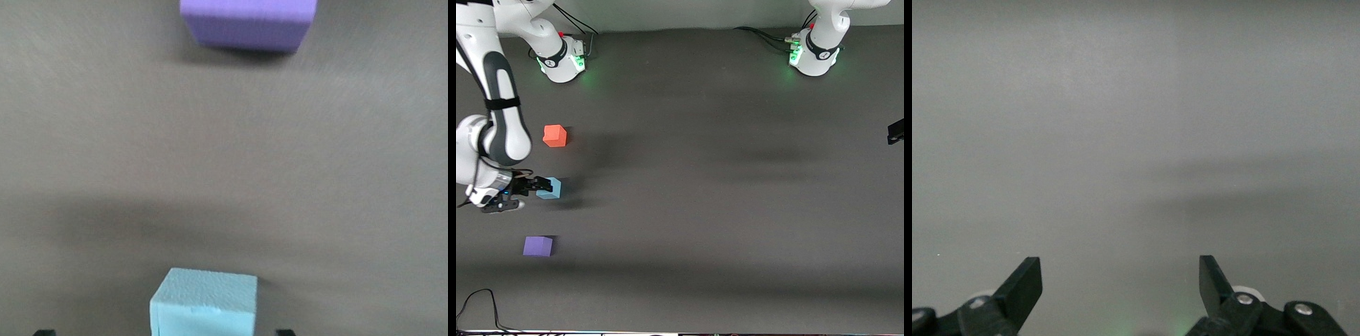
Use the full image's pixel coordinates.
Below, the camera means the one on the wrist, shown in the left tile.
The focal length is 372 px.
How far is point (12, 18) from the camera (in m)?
0.249
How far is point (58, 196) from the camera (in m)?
0.266
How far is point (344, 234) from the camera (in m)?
0.236
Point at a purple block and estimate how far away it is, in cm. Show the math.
Position in the image: (249, 12)
Endpoints: (183, 17), (313, 17)
Size in the image = 313 - 183 = 130 px
Physical size ~ 6.1 cm
Distance from the camera = focal length * physical size / size in the image = 372 * 6.1 / 130 = 17.5 cm
